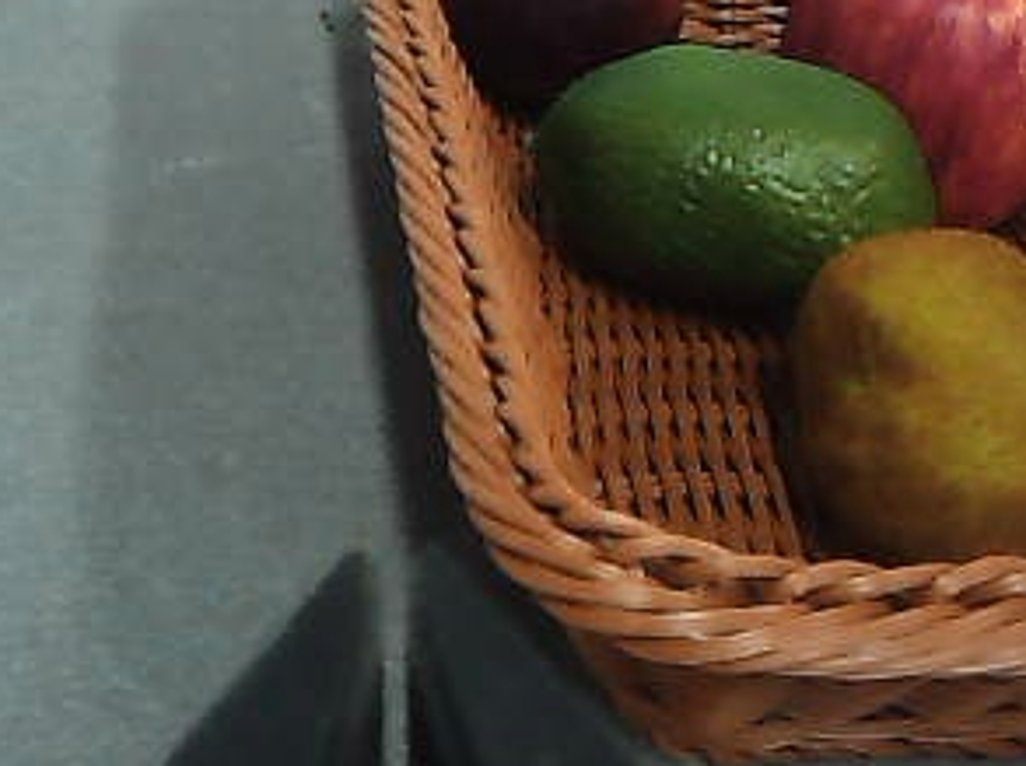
What is the depth value of the green fruit at (702, 176) in centimetres?
Answer:
33
How much length does the green fruit at (702, 176) have in centimetres?
Answer:
8
Looking at the picture, what's the actual width of the green fruit at (702, 176) in centimetres?
Answer:
6
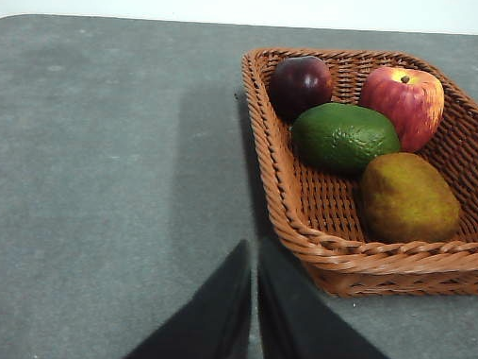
What is the depth value of the red apple at (408, 95) in centimetres?
Answer:
35
